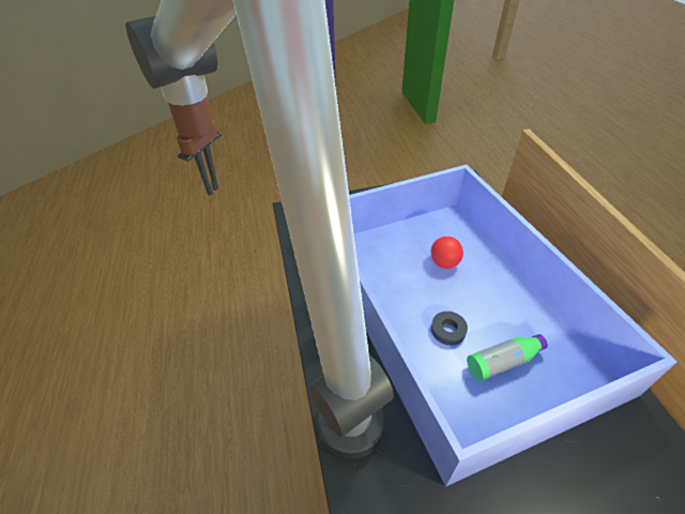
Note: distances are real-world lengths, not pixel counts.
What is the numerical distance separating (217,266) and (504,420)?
152.8 centimetres

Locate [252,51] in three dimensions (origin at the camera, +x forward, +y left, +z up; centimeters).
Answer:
(31.4, 6.9, 15.5)

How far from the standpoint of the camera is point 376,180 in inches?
94.12

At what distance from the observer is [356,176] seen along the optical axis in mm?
2424

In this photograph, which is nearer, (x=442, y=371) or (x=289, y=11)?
(x=289, y=11)

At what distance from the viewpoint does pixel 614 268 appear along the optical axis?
0.947 m

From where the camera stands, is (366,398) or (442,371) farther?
(442,371)

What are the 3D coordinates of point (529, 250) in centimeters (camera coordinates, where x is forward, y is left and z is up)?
(89.8, -40.5, 1.5)

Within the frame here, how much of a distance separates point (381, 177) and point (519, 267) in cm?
155.5

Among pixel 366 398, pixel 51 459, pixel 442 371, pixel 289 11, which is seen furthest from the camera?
pixel 51 459

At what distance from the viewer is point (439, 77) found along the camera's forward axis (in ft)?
8.533

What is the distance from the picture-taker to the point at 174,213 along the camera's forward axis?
2.224m

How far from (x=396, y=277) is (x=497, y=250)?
10.39 inches

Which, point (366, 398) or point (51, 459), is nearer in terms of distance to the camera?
point (366, 398)

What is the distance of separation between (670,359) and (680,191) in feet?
7.016

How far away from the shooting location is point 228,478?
1313mm

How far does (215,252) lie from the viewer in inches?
79.33

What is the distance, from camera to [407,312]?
34.63 inches

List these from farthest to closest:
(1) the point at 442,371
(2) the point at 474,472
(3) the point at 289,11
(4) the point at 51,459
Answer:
(4) the point at 51,459 > (1) the point at 442,371 > (2) the point at 474,472 > (3) the point at 289,11

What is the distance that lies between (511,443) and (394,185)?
1.971 feet

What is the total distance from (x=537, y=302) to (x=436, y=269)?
0.740ft

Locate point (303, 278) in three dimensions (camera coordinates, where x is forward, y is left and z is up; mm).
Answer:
(461, 43, -24)

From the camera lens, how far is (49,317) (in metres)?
1.765
